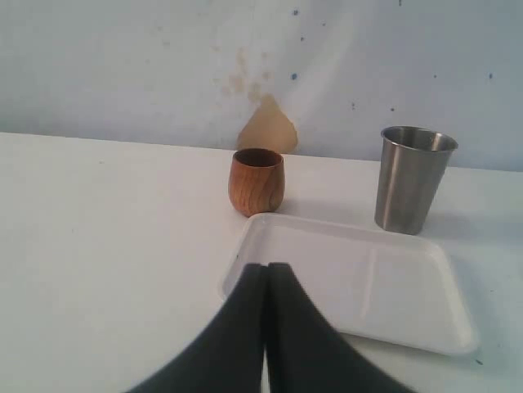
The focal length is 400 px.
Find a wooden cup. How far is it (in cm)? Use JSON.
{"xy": [257, 179], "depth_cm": 48.8}
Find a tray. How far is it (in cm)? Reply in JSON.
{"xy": [382, 286], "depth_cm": 41.2}
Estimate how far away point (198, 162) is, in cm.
69.0
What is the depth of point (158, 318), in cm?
36.3
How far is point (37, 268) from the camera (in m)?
0.42
